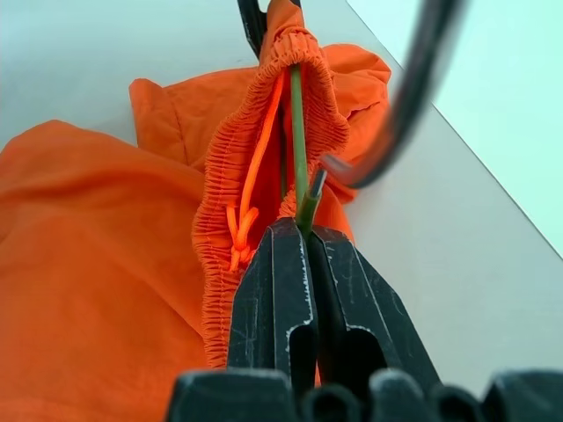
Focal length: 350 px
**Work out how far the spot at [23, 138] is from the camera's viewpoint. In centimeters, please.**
24.8 cm

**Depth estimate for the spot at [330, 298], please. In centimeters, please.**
6.4 cm

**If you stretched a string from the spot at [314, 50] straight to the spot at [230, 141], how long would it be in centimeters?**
4.2 cm

